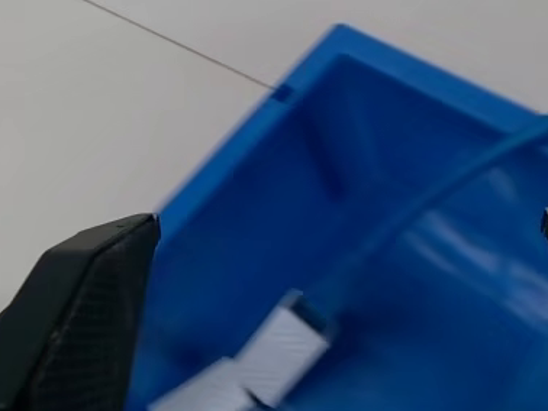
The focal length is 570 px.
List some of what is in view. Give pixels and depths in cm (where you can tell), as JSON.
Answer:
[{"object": "blue cable", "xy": [447, 181]}, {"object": "white coupler", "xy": [235, 387], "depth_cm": 20.4}]

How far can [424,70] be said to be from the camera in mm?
178

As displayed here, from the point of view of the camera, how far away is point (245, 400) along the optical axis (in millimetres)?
202

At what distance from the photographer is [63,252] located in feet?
0.26

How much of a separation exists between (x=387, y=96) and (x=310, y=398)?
0.366 feet

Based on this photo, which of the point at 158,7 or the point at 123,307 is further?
the point at 158,7

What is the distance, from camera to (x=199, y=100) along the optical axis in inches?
12.24

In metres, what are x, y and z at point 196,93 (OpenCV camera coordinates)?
(-0.042, -0.062, 0.314)

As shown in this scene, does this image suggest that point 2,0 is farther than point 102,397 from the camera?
Yes

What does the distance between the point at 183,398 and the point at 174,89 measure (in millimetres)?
178

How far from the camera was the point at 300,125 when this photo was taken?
19.6cm

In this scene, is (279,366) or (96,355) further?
(279,366)

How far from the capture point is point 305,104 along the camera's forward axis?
192 millimetres

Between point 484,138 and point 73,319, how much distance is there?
136mm

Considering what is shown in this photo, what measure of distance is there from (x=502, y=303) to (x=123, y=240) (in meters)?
0.16

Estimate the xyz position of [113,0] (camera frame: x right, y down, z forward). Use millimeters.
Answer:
(-107, -137, 380)

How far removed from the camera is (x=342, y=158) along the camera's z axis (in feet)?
0.72

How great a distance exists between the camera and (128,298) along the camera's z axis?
0.09 meters
